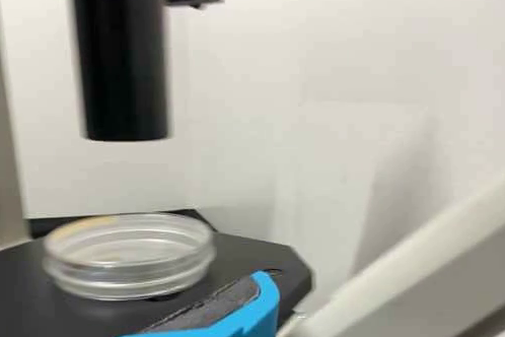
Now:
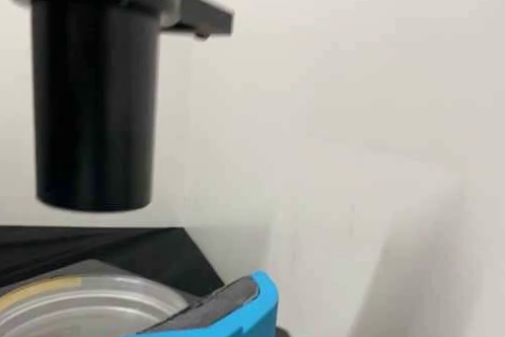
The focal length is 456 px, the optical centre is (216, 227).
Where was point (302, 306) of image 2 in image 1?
[307, 256]
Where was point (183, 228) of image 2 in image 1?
[194, 210]
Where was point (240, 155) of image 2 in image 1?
[243, 130]
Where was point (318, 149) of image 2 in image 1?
[313, 112]
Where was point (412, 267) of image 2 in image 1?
[397, 201]
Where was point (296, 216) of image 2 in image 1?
[297, 177]
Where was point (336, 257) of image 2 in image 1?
[333, 206]
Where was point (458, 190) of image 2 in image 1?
[429, 127]
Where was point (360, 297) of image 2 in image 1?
[356, 237]
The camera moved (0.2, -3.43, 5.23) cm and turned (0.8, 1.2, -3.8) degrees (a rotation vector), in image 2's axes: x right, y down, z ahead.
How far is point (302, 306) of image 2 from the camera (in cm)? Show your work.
Match in image 1: (307, 256)
Lens distortion: small
With the camera's turn undone = (307, 256) rotated by (-0.8, -1.2, 3.8) degrees = (295, 268)
Parallax in y = 268 - 306 = -38 px
Pixels from centre = 268 - 227 = 41 px
Depth = (focal length * move down - pixels from centre * move ahead) / parallax = (456 * (-3.43) - 41 * 5.23) / (-38) = (-1564.08 - 214.43) / (-38) = -1778.51 / (-38) = 46.8 cm
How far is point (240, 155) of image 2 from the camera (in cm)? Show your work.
Match in image 1: (243, 130)
Lens distortion: small
With the camera's turn undone = (243, 130) rotated by (-0.8, -1.2, 3.8) degrees = (240, 138)
Parallax in y = 138 - 155 = -17 px
Pixels from centre = 138 - 227 = -89 px
Depth = (focal length * move down - pixels from centre * move ahead) / parallax = (456 * (-3.43) - (-89) * 5.23) / (-17) = (-1564.08 - (-465.47)) / (-17) = -1098.61 / (-17) = 64.6 cm
